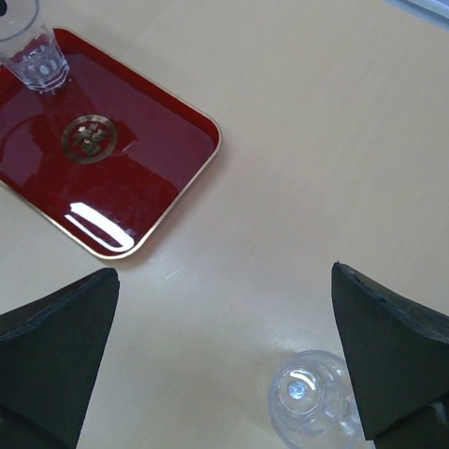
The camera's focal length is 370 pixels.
The gold emblem vs the dark red tray seen at (x=102, y=153): smaller in real life is the gold emblem.
the way the gold emblem has to move sideways to be horizontally centred in the shot: right.
The position of the dark red tray seen at (x=102, y=153), relative to the gold emblem seen at (x=90, y=137) in the camera's left/right, up/down and forward/back directions, is 0.014 metres right, 0.017 metres down and 0.005 metres back.
